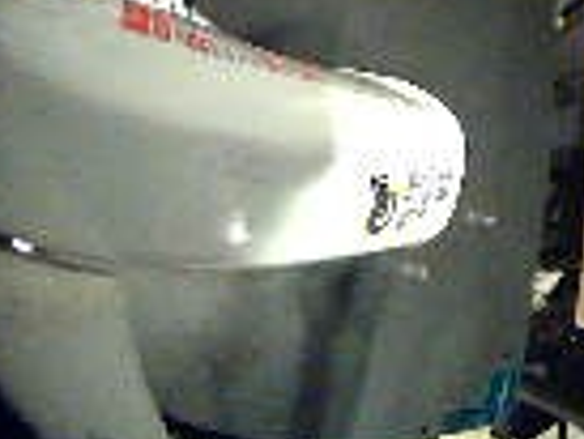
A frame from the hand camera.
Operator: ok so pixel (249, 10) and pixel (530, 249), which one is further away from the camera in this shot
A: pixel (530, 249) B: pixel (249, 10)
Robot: A
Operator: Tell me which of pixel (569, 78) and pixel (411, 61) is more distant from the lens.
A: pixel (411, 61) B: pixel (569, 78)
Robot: B
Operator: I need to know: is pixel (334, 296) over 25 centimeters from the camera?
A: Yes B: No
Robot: A
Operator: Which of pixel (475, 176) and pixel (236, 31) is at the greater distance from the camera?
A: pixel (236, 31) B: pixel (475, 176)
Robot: B
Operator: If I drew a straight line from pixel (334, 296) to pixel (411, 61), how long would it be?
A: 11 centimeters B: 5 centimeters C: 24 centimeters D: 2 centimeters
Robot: C
